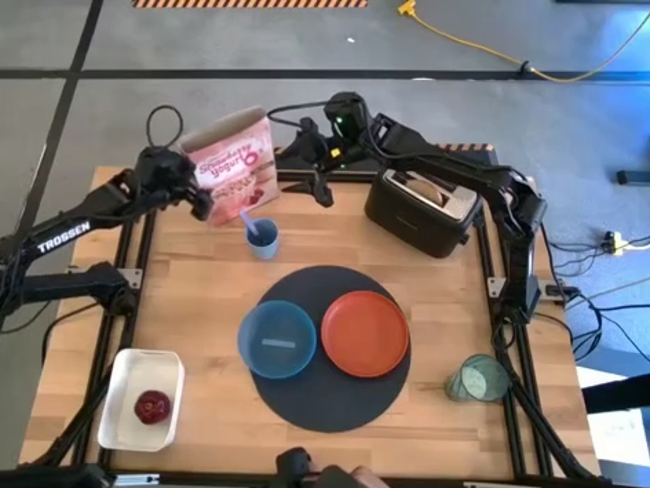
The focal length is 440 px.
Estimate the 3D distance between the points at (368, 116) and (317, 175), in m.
0.15
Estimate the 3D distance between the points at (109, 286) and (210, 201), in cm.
27.0
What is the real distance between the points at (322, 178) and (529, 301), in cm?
50.0
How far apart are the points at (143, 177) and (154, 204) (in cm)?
6.6
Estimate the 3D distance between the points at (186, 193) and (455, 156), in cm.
54.8
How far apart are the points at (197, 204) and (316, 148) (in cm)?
29.5
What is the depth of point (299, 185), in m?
0.87
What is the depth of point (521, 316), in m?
0.94
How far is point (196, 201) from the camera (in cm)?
92.6
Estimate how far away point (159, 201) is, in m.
0.87
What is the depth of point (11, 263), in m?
0.68
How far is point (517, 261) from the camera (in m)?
0.83
